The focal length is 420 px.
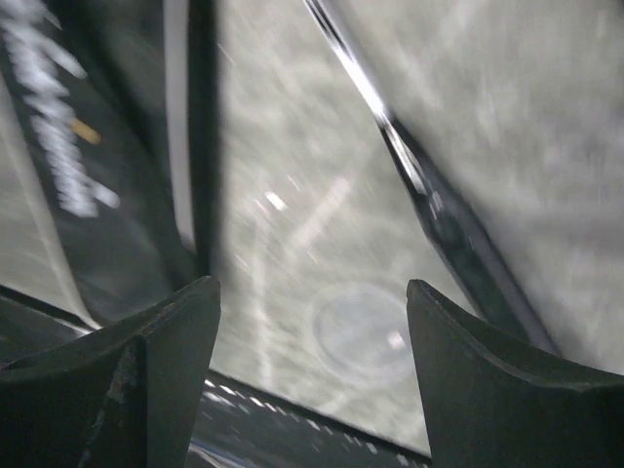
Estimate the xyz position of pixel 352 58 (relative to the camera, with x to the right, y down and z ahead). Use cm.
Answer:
(2.0, -8.6, 20.6)

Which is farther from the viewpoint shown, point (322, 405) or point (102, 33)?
point (322, 405)

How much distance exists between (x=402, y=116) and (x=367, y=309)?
11.0 centimetres

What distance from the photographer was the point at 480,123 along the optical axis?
19.8cm

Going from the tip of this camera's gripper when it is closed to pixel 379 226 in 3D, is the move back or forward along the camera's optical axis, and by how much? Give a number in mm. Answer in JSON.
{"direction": "forward", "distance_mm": 80}

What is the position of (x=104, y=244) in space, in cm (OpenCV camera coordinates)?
(-13.1, 0.6, 27.2)

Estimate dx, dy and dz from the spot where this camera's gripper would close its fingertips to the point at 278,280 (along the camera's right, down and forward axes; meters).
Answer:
(-0.020, 0.010, 0.110)

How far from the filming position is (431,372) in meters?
0.109

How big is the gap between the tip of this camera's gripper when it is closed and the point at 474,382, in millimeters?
79

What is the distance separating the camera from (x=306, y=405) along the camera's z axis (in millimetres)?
283

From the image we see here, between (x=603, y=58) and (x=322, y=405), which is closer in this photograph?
(x=603, y=58)

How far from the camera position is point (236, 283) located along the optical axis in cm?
27.0

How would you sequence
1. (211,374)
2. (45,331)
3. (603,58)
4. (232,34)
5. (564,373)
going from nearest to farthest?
1. (564,373)
2. (603,58)
3. (232,34)
4. (211,374)
5. (45,331)

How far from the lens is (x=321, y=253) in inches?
9.66

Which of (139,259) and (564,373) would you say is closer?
(564,373)

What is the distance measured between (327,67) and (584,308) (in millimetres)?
179

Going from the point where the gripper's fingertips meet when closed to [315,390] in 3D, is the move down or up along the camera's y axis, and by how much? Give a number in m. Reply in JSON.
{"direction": "down", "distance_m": 0.084}

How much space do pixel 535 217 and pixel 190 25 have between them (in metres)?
0.196

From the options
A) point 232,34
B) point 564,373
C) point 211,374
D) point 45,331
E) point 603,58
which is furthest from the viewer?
point 45,331

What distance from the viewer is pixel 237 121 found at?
0.775 feet

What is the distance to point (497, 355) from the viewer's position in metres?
0.077

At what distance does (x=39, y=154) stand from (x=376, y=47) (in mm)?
214

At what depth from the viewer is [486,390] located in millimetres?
71

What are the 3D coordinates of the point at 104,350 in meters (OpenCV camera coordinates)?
(-0.039, 0.022, 0.082)

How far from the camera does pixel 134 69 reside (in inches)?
9.03

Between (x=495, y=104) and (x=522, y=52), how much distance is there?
0.024 metres

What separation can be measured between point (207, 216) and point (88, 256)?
9.3 centimetres
